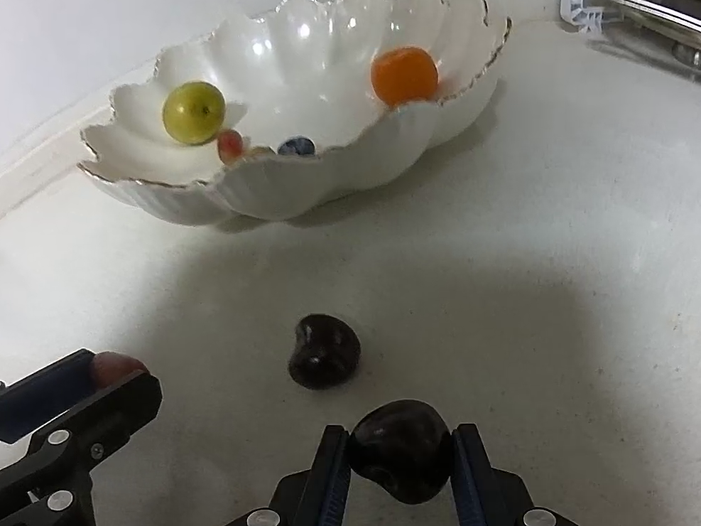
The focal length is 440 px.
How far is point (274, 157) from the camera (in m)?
0.151
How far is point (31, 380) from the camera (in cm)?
11.5
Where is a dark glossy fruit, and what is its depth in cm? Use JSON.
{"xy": [399, 448], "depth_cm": 11.1}
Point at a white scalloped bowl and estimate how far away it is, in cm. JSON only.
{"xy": [292, 72], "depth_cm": 32.4}
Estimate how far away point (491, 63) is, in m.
0.172
